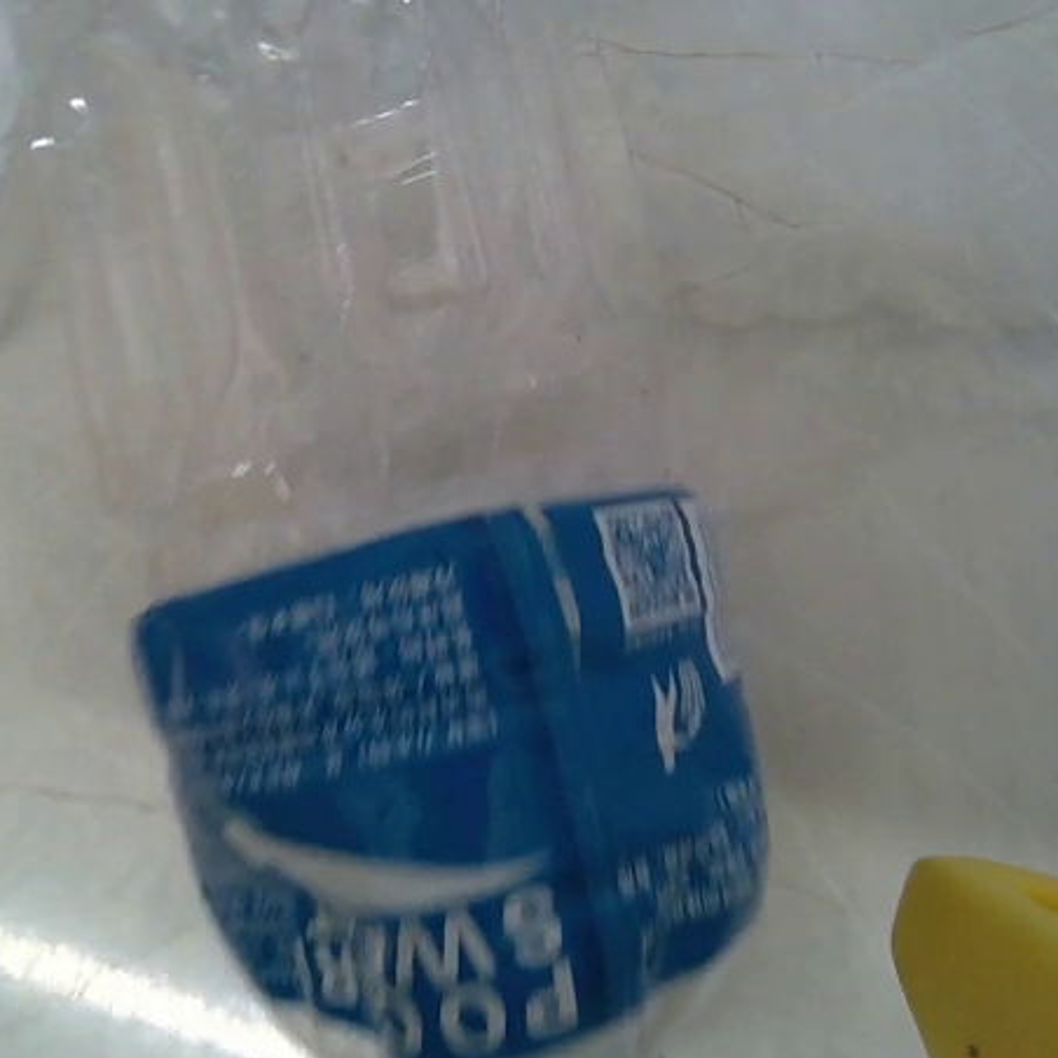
**Question:** Judging by the image, how wide do you think the blue label @ [459, 738] is in millimetres? Reply in plain English.
**Answer:** The blue label @ [459, 738] has a width of 59 millimetres.

